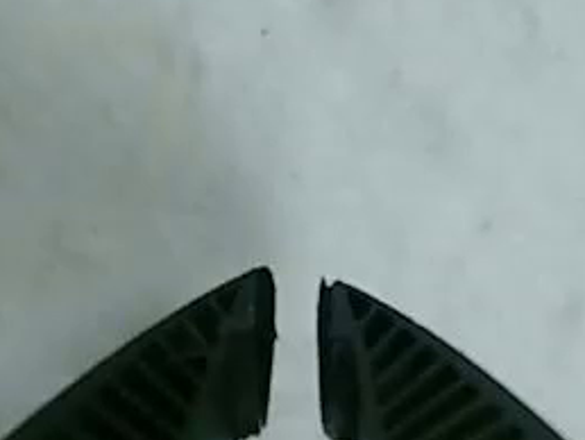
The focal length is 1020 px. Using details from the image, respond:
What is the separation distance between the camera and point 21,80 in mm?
156

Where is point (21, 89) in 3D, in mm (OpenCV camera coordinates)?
(-41, -20, 157)

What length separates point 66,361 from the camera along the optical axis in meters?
0.162

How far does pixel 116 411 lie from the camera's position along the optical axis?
11.0cm

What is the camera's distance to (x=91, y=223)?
0.525 ft

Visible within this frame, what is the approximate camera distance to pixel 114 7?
0.157 m

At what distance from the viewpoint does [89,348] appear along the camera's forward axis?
0.532 ft

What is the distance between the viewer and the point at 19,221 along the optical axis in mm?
159

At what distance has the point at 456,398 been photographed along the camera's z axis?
0.110m

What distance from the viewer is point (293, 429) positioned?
16.7cm
